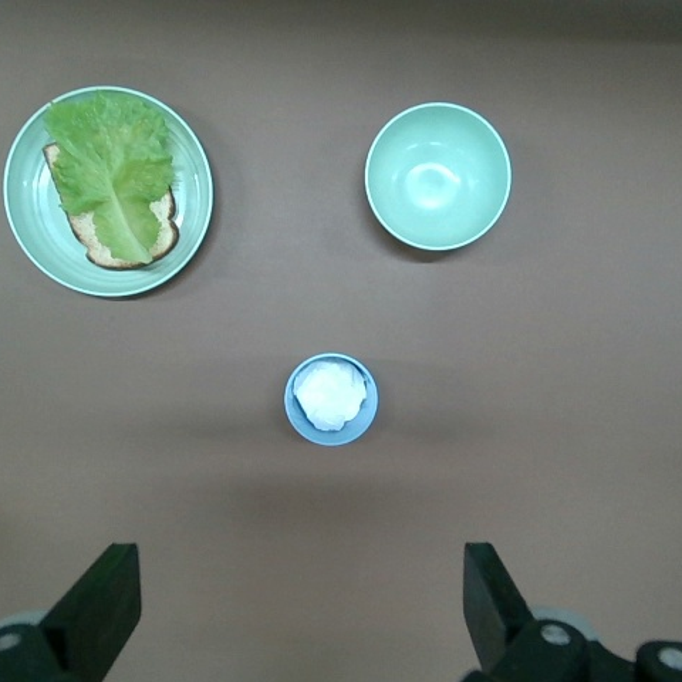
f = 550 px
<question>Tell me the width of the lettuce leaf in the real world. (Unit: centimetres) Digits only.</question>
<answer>11.3</answer>
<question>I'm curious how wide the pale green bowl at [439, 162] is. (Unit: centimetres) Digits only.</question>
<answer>13.4</answer>
